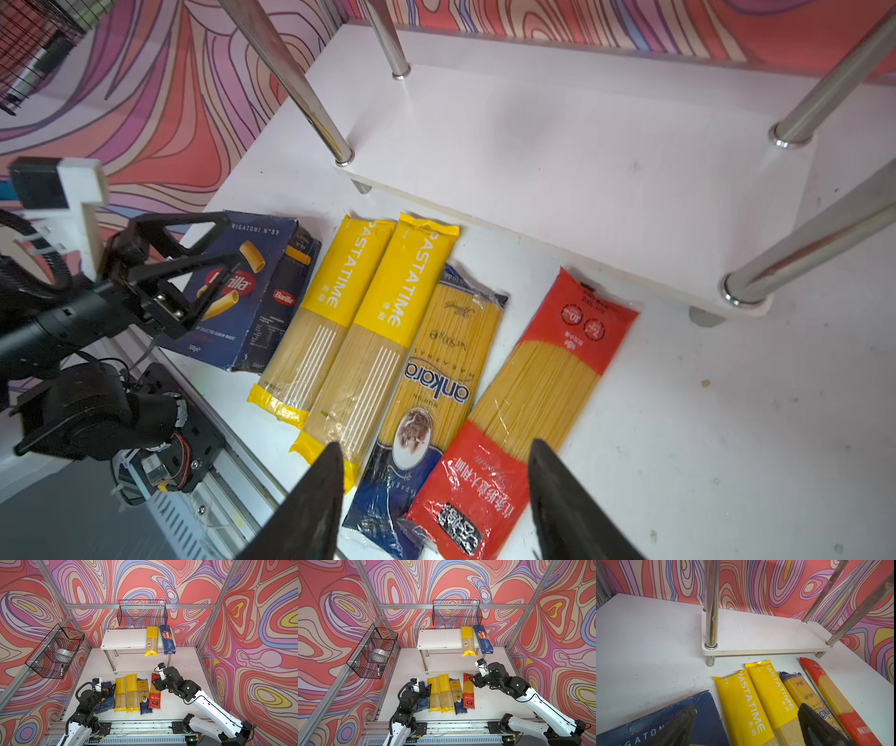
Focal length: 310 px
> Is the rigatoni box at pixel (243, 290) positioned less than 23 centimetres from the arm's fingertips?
No
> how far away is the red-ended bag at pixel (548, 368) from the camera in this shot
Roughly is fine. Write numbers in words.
Thirty-two centimetres
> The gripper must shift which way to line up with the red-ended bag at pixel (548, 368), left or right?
Right
